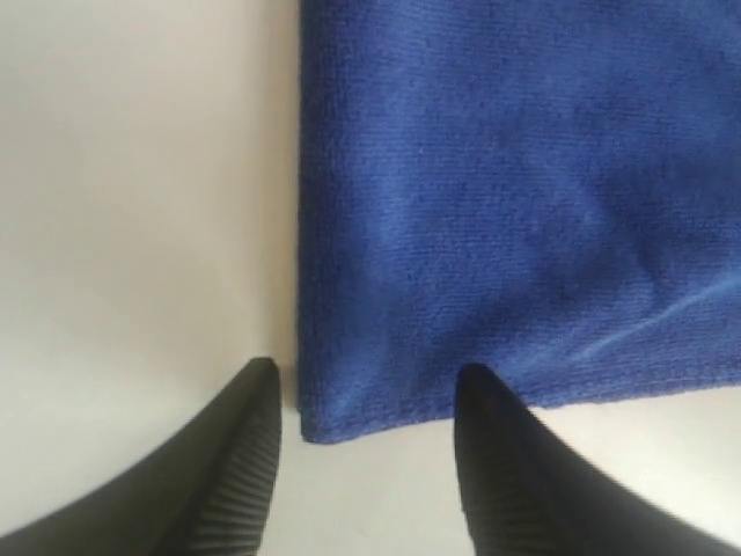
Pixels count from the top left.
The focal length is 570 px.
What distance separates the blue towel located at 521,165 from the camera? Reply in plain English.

The distance from the camera to the blue towel located at 521,165 is 0.133 m.

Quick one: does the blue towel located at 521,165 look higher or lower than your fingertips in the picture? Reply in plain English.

In the picture, the blue towel located at 521,165 appears higher than the fingertips.

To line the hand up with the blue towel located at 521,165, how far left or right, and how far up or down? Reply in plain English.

To aim the arm at the blue towel located at 521,165, jog it 0.036 m right and 0.044 m up.

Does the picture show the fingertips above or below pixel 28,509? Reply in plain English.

The fingertips appear above pixel 28,509 in the picture.

